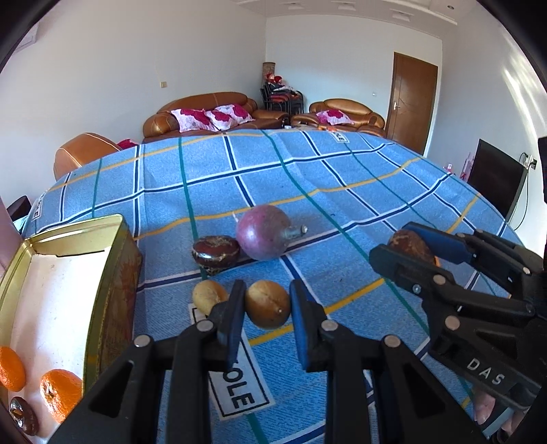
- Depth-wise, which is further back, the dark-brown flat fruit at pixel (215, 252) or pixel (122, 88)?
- Pixel (122, 88).
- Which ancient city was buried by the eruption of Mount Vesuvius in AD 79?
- Pompeii
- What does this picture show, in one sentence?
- Black grippers reach over a blue plaid tablecloth with several round, fruit-like objects and a gold-rimmed container, with brown sofas and a door behind.
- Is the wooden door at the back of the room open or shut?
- Shut
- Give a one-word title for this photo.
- Grasping
